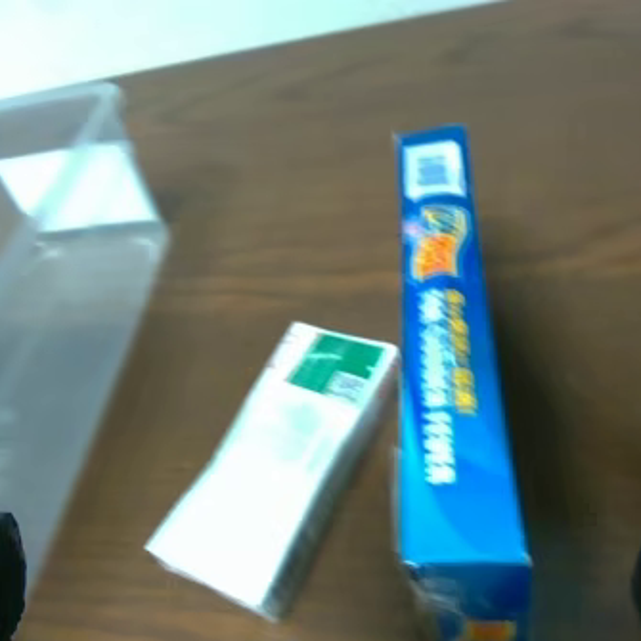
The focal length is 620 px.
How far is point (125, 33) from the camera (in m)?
0.577
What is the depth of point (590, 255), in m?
0.310
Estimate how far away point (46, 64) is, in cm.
60.6
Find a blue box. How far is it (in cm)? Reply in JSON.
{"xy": [462, 548], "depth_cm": 13.0}
